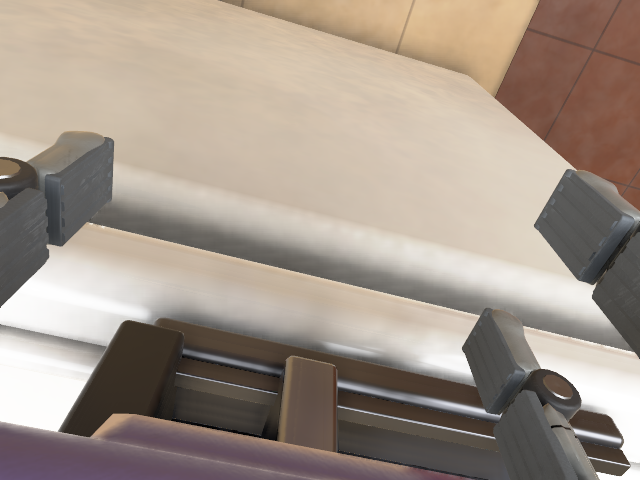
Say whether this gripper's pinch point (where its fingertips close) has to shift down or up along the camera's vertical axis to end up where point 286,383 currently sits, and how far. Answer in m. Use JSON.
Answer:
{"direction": "down", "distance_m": 0.056}

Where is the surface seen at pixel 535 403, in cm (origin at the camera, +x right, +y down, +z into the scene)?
(5.9, 4.5, 12.8)

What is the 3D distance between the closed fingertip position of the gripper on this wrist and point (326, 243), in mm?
115

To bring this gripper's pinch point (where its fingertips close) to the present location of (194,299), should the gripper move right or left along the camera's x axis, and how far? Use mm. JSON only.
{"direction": "left", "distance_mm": 51}

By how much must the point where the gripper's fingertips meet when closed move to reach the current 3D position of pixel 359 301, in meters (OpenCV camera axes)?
(0.018, 0.034, 0.061)

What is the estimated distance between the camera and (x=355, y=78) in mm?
618

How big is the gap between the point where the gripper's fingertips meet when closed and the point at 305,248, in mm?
115

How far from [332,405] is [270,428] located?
0.084ft

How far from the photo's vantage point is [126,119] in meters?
0.307

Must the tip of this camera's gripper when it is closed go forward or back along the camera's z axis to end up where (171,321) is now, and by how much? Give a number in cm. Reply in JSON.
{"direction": "forward", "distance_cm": 3.2}

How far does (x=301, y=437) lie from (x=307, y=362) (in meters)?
0.031

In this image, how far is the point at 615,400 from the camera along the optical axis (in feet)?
0.686

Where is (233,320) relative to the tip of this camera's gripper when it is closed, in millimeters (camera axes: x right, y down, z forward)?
(-35, 39, 42)

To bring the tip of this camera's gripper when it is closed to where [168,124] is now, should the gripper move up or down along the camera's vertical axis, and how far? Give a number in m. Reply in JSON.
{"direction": "up", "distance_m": 0.073}

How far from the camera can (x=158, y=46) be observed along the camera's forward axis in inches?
19.09

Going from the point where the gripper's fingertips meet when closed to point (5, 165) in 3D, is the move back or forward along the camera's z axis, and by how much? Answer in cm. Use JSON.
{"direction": "back", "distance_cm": 4.2}

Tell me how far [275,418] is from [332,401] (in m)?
0.020

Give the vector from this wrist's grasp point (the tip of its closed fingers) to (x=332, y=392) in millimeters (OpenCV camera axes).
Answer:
(4, 59, 14)

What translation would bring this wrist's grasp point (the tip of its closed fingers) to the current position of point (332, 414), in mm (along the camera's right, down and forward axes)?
(4, 64, 6)

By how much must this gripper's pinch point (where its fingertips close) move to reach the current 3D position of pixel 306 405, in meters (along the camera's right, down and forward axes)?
(-0.005, 0.061, 0.006)
